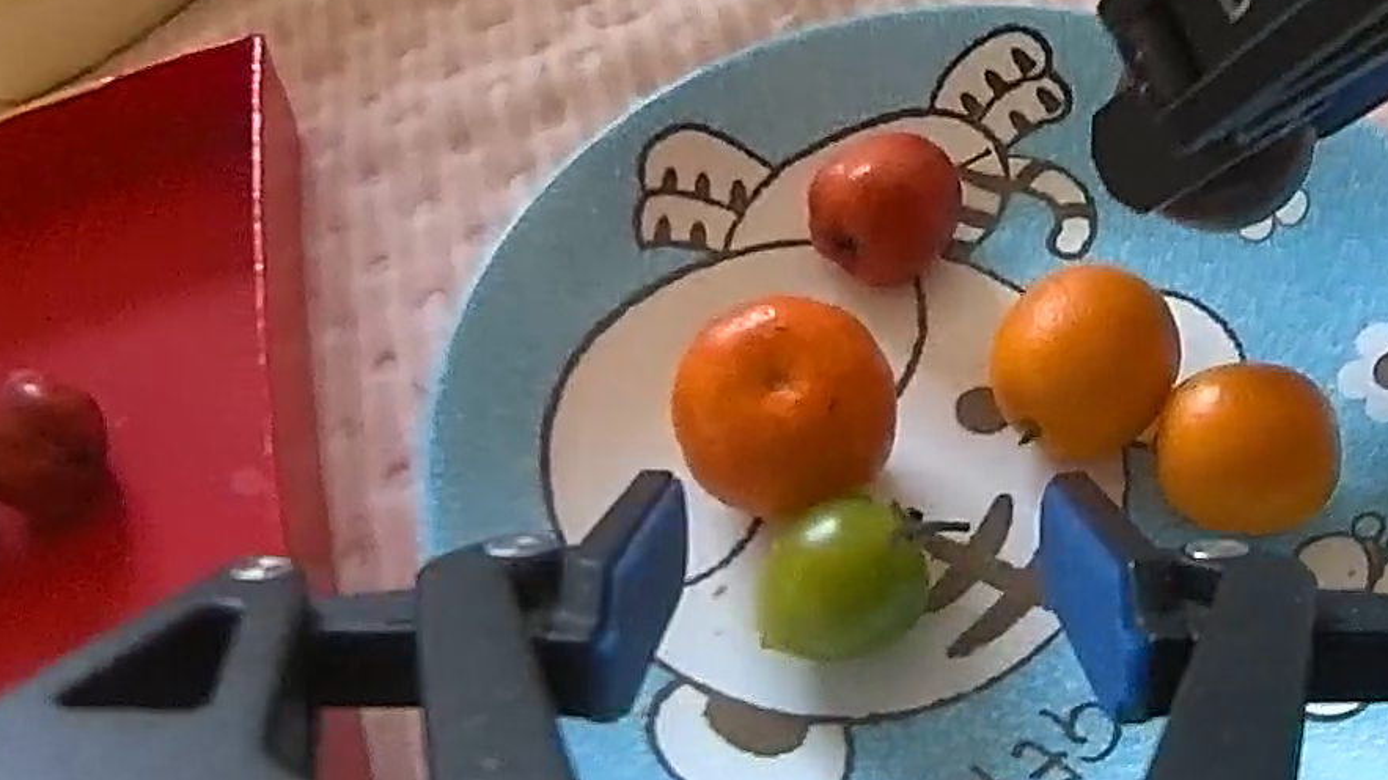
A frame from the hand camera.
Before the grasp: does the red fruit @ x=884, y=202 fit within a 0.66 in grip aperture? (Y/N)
N
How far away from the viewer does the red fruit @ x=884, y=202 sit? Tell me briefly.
Estimated at 9.1 in.
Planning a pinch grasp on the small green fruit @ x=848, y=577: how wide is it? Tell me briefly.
Somewhere near 1.1 in.
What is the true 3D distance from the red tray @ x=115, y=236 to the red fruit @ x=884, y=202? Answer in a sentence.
It comes to 7.8 in.
